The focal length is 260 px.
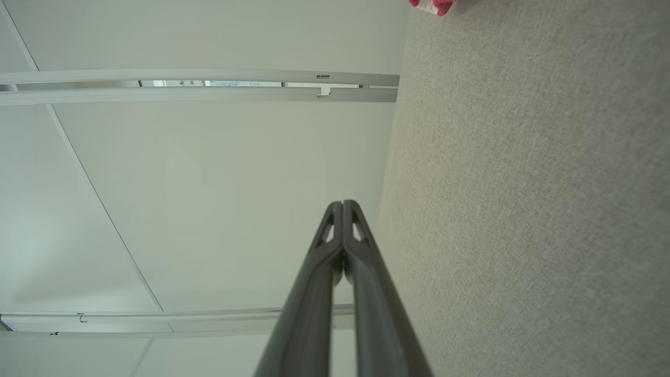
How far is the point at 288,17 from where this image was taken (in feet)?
2.02

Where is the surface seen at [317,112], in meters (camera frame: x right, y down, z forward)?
(-0.045, -0.215, 0.741)

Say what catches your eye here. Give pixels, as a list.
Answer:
- garment (432,4)

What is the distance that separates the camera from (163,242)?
0.92m

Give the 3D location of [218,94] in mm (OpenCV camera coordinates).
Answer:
(-306, -247, 678)

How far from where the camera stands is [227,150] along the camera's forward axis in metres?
0.77

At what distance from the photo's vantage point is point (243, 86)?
68.2 cm

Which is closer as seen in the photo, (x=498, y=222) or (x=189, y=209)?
(x=498, y=222)

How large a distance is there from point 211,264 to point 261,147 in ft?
1.78

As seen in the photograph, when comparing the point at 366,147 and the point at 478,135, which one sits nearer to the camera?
the point at 478,135

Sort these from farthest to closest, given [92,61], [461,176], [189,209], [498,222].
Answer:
[189,209]
[92,61]
[461,176]
[498,222]

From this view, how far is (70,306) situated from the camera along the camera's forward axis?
1.03 m

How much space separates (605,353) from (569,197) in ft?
0.27

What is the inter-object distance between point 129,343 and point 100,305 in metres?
0.20

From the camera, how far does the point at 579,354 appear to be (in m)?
0.13

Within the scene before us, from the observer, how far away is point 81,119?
679 millimetres

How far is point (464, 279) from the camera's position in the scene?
227 millimetres

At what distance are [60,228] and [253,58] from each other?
889 mm
